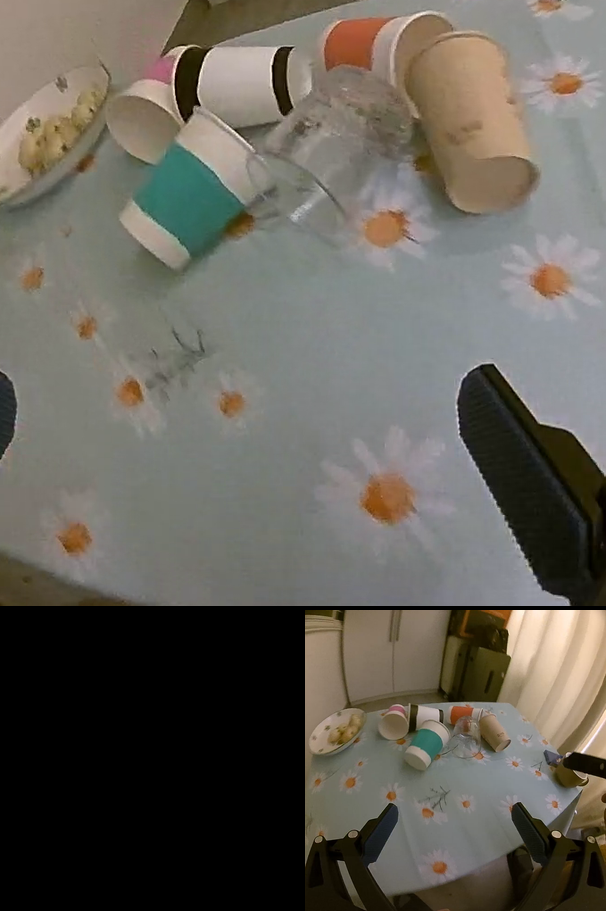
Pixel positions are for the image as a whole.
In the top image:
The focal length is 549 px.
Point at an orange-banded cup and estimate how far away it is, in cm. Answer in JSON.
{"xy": [370, 43], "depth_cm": 32.6}
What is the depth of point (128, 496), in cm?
28.4
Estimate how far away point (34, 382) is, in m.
0.381
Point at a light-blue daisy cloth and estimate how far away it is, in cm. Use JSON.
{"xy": [420, 345], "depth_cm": 26.1}
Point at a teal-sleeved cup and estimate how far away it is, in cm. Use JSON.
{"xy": [192, 195], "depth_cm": 34.3}
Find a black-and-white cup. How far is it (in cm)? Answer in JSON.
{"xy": [241, 81], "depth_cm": 39.4}
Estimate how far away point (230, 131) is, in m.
0.337
